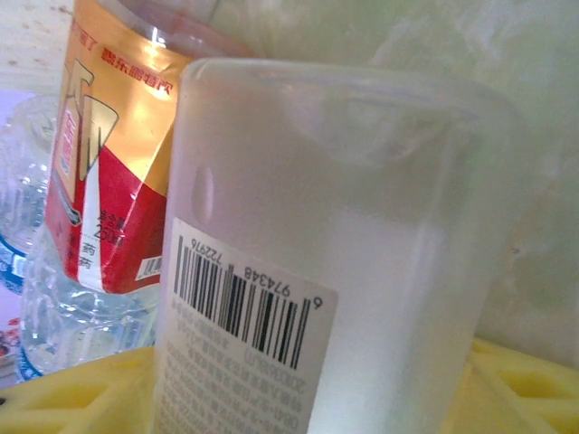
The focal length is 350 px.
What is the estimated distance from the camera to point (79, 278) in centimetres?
12.0

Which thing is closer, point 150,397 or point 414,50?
point 150,397

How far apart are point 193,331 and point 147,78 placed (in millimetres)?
63

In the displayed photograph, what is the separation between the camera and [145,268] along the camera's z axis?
0.126 metres

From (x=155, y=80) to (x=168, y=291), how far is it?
2.10 inches

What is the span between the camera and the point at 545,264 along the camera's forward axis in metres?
0.073

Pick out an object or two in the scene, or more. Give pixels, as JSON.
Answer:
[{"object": "frosted bottle", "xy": [344, 226]}]

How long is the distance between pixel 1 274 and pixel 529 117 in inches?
10.07

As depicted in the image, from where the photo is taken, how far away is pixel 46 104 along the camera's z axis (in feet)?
0.517

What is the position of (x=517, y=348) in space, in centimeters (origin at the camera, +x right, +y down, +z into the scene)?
(5.0, 2.9, 7.8)

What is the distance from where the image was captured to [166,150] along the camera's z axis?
0.100 m

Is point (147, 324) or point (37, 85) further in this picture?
point (147, 324)

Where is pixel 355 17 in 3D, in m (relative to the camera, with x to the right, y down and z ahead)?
(0.018, -0.056, 0.097)

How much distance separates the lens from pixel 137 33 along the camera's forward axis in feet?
0.272

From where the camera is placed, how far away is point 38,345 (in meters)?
0.159

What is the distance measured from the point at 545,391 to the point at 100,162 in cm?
11.6

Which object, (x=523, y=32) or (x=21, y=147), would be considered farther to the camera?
(x=21, y=147)

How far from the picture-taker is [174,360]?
67 mm
